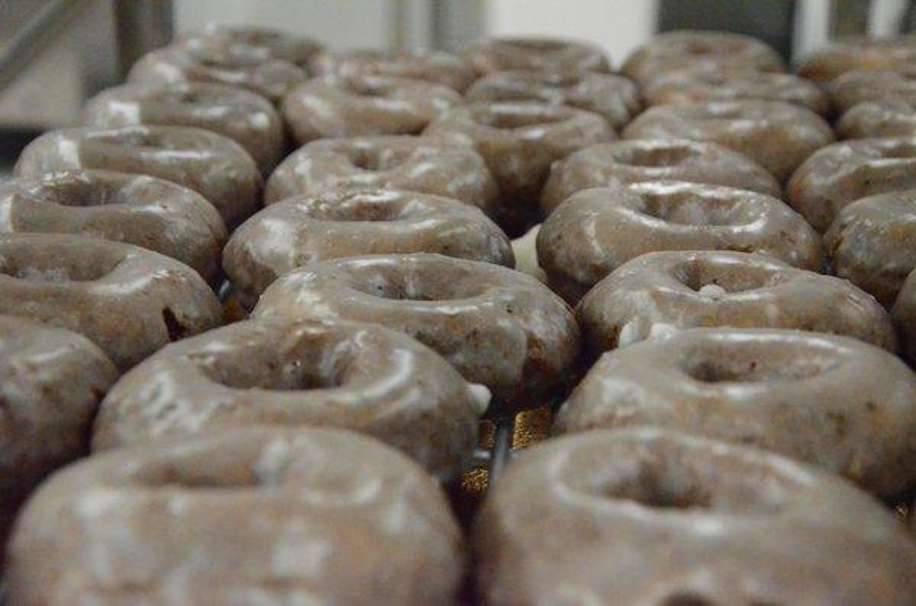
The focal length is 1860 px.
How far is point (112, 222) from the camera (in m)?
0.569
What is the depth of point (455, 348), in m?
0.490
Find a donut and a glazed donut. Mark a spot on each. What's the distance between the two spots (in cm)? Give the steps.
Donut: pixel (448, 318), depth ≈ 49.1 cm
Glazed donut: pixel (299, 390), depth ≈ 46.2 cm
Gap across the image ≈ 4.1 cm
Depth gap = 49.1 − 46.2 = 2.9 cm
Distance = √(gap across the image² + depth gap²) = √(4.1² + 2.9²) = 5.0 cm
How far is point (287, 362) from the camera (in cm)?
46.4
